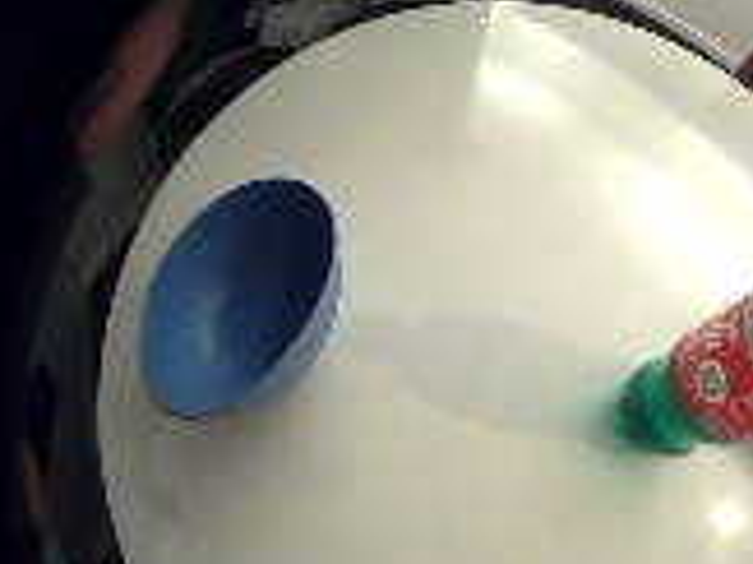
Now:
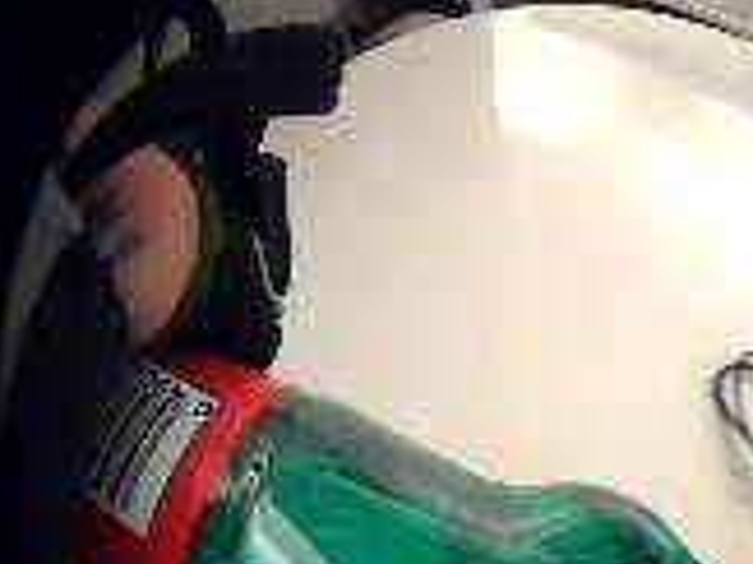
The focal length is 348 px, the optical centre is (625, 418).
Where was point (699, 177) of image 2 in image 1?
[683, 187]
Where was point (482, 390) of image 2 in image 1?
[526, 313]
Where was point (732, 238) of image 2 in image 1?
[703, 236]
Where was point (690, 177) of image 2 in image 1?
[676, 186]
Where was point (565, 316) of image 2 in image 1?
[588, 270]
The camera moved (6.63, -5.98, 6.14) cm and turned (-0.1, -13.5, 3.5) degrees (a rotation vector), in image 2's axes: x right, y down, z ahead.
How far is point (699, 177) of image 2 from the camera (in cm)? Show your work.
Same point in image 1: (683, 187)
Lens distortion: too large to triangulate
Depth ≈ 27.9 cm
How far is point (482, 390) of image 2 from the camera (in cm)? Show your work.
Same point in image 1: (526, 313)
Lens distortion: small
Without the rotation = (526, 313) rotated by (0.1, 13.5, -3.5) degrees = (605, 320)
Disparity in x = 605 − 482 = 123 px
Pixels from centre = 605 − 625 = -20 px
Depth = (focal length × move right − pixels from centre × move ahead) ÷ disparity = (348 × 6.63 − (-20) × 6.14) ÷ 123 = (2307.24 − (-122.8)) ÷ 123 = 2430.04 ÷ 123 = 19.8 cm
